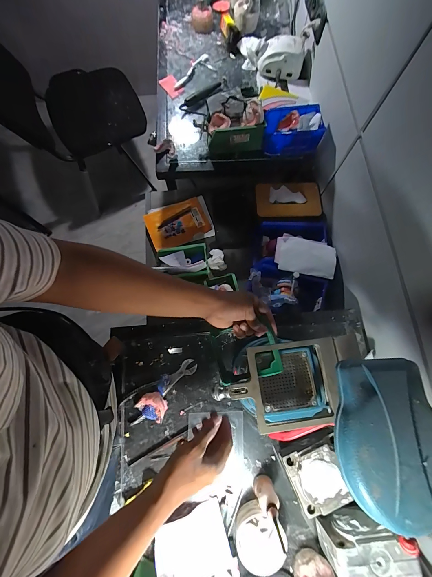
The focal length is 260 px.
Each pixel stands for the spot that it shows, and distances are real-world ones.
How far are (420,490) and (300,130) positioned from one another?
31.34 inches

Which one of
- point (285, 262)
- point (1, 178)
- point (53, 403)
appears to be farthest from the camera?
point (1, 178)

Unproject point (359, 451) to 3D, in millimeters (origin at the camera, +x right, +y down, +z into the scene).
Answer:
(178, 202, 321)

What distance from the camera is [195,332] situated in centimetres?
64.4

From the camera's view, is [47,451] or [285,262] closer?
[47,451]

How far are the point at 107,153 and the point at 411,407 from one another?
135.6 centimetres

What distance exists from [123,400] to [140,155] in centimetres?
143.9

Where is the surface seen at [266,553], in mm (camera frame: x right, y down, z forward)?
(96, 506, 493)

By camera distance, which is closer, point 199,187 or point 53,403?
point 53,403

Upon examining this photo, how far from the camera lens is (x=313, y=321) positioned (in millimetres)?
653

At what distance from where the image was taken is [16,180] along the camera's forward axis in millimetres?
1627

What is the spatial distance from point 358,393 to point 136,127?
1317 mm

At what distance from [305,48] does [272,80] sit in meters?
0.12

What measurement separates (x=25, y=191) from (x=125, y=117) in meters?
0.92

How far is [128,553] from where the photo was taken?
319 millimetres

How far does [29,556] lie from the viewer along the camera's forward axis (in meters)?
0.26

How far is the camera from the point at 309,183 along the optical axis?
0.85m

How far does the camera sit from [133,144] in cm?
148.1

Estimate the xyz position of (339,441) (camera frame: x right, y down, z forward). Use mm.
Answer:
(162, 200, 339)

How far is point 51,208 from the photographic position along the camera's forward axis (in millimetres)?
1554

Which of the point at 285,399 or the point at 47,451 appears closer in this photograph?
the point at 47,451

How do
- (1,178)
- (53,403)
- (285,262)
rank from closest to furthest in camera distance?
(53,403) < (285,262) < (1,178)

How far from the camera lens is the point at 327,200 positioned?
0.81 m
